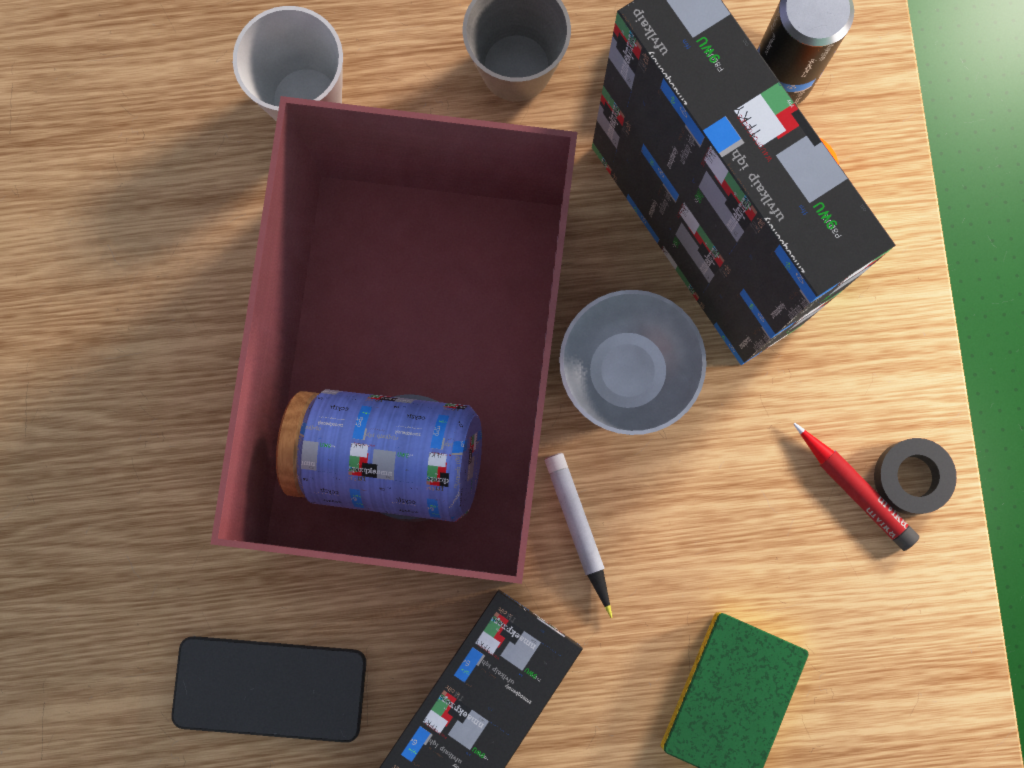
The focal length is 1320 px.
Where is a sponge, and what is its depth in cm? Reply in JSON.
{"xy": [734, 697], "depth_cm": 96.9}
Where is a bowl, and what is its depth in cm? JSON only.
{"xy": [632, 362], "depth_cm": 102.7}
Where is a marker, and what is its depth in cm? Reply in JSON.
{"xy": [578, 525], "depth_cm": 99.8}
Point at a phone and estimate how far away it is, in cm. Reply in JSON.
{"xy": [269, 689], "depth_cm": 98.8}
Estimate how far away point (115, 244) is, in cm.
104.4
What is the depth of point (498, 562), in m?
1.006
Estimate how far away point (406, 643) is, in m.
1.001
